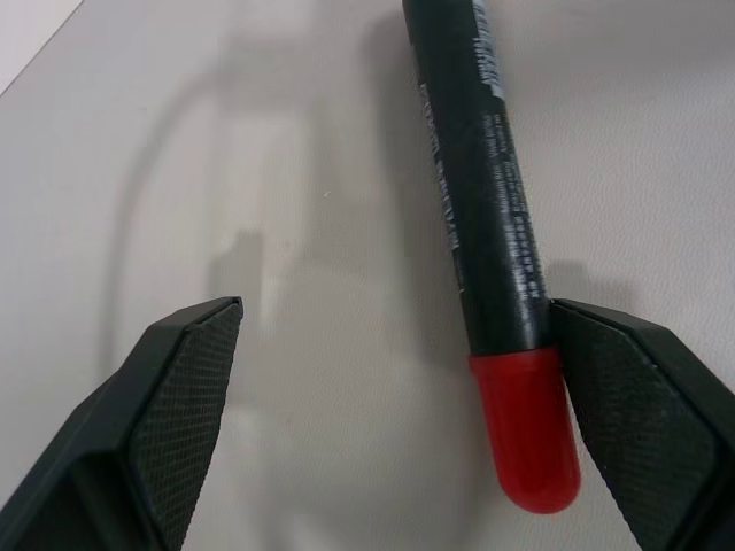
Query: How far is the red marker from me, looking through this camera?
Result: Somewhere near 95mm.
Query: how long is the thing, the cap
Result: 32mm, roughly.
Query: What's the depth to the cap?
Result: Roughly 90mm.
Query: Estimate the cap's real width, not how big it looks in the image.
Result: Maybe 17mm.
